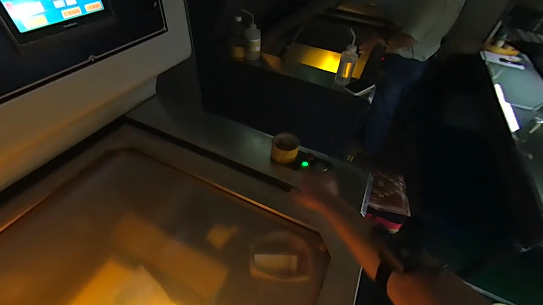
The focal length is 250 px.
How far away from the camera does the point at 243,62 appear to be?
1.304m

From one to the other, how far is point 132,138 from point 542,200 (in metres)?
1.731

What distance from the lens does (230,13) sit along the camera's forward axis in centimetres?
114.4

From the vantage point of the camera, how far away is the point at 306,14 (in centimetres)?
187.3

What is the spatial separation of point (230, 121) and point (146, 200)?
2.372 ft

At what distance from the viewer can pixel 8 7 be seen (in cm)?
37.0

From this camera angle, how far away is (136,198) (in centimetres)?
89.2

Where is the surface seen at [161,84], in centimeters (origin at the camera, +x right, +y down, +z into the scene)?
(-44.2, -27.4, 99.3)

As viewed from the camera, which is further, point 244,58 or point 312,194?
point 244,58

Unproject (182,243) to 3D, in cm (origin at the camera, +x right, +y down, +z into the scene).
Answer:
(-33.9, 34.5, 93.1)

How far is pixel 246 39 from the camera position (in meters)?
1.217

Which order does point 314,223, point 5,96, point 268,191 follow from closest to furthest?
point 5,96
point 314,223
point 268,191

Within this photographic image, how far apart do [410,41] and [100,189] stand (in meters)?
1.600

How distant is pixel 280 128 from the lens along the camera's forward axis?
5.057 feet

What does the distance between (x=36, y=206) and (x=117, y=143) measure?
10.87 inches

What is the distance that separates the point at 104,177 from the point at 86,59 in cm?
47.7

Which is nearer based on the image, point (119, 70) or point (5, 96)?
point (5, 96)

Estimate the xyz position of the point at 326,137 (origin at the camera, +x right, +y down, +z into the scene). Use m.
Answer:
(0.319, -0.085, 1.416)

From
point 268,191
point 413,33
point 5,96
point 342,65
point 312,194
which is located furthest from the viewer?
point 413,33

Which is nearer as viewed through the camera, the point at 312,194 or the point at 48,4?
the point at 48,4

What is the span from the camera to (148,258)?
858 mm

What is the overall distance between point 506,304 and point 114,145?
2.145 meters

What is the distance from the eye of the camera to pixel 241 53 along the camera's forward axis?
1.272m
